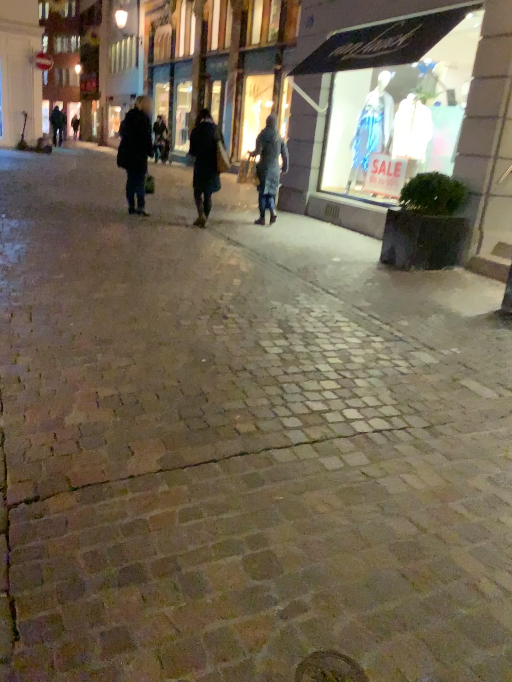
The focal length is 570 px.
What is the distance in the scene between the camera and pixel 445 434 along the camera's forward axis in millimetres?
2707

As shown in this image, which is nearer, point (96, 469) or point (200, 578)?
point (200, 578)

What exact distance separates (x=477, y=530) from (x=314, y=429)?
821 millimetres

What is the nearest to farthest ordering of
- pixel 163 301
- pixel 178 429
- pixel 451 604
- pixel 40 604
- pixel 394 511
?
pixel 40 604, pixel 451 604, pixel 394 511, pixel 178 429, pixel 163 301

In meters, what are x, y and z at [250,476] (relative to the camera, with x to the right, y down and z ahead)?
(-0.02, 0.56, 2.20)

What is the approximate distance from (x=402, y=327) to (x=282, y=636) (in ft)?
10.2

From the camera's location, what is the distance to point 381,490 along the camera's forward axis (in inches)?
86.2

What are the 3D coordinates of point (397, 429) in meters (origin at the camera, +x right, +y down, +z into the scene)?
(0.68, 0.45, 2.69)

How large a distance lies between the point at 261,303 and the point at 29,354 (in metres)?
1.84

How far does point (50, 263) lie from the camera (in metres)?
4.90

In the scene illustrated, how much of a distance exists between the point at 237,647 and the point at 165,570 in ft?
1.12

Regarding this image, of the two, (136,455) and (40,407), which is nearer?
(136,455)

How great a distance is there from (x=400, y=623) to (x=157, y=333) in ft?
7.77

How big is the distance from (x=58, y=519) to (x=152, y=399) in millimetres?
897

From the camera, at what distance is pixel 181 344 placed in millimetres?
3430

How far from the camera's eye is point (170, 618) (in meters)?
1.55

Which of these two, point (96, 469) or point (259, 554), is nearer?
point (259, 554)

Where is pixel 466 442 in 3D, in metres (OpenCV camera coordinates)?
(0.99, 0.51, 2.65)

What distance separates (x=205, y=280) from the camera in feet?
15.9

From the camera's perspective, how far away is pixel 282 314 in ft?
13.8

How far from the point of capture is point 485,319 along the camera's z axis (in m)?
4.74

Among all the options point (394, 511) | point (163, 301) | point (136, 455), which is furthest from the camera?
point (163, 301)

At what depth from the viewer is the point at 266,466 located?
2279mm
